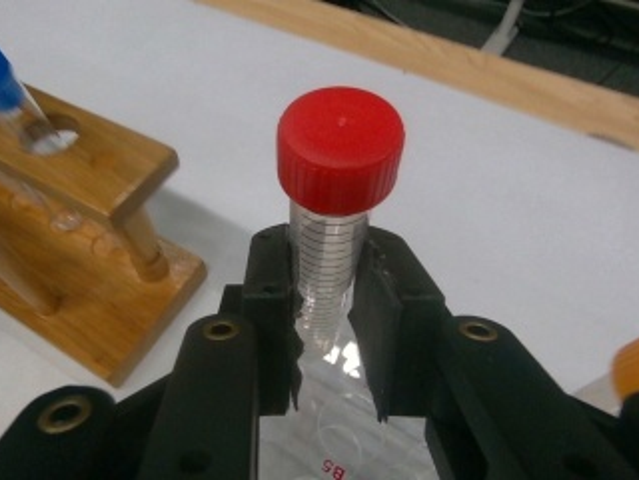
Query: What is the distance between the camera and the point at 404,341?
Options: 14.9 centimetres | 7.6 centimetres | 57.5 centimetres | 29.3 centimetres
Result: 7.6 centimetres
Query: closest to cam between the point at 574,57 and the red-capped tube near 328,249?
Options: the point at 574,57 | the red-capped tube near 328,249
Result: the red-capped tube near 328,249
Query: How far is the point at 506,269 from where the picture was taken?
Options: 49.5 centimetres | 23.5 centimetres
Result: 23.5 centimetres
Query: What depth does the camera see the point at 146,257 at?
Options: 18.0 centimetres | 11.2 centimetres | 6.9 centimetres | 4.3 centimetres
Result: 18.0 centimetres
